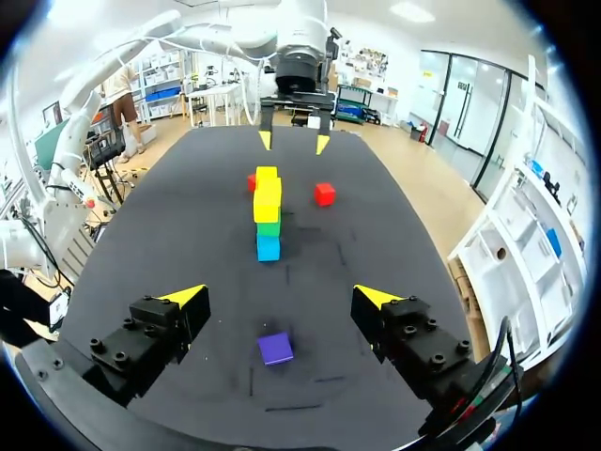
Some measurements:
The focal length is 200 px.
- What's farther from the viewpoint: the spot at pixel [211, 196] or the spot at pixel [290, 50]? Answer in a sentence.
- It would be the spot at pixel [211, 196].
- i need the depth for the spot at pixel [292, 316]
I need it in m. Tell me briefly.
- About 0.223 meters from the camera.
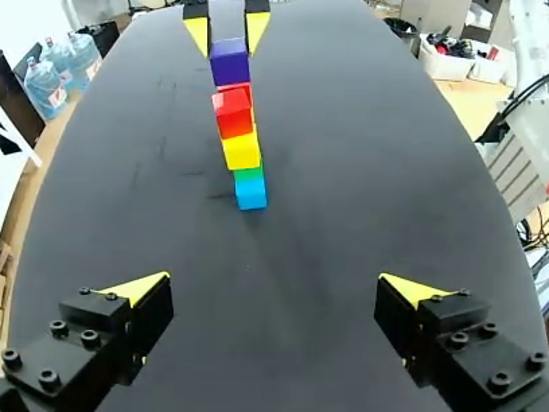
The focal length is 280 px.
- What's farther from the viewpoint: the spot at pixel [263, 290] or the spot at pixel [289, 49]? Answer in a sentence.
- It would be the spot at pixel [289, 49].
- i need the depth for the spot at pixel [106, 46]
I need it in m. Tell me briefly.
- About 1.867 meters from the camera.
